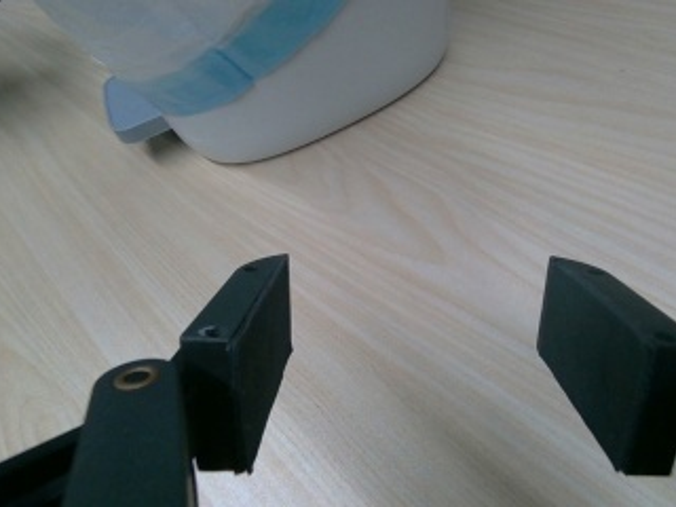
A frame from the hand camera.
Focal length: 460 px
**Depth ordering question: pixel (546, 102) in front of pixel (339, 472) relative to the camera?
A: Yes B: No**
B

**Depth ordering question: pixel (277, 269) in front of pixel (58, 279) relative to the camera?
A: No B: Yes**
B

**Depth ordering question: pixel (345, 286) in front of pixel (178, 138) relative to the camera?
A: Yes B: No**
A

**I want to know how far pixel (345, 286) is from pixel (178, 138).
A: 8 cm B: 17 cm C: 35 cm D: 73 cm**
B

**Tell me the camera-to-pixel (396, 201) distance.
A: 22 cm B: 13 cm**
A

